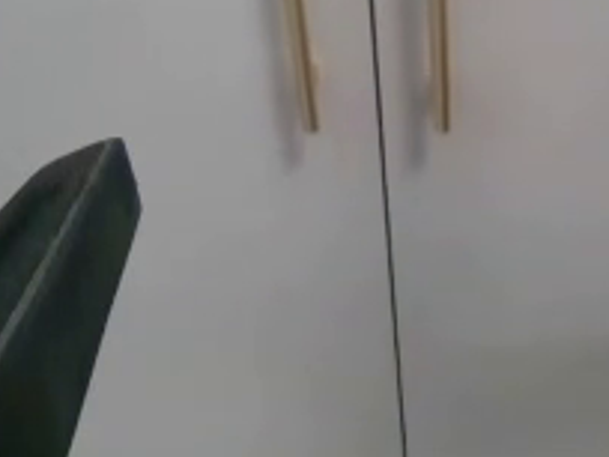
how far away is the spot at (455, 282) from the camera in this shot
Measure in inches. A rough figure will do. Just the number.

28

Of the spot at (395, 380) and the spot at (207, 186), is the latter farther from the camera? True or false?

False

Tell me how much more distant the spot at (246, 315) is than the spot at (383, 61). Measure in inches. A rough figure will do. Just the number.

6

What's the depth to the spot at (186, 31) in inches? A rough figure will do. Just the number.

24

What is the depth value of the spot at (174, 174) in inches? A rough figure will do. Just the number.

26

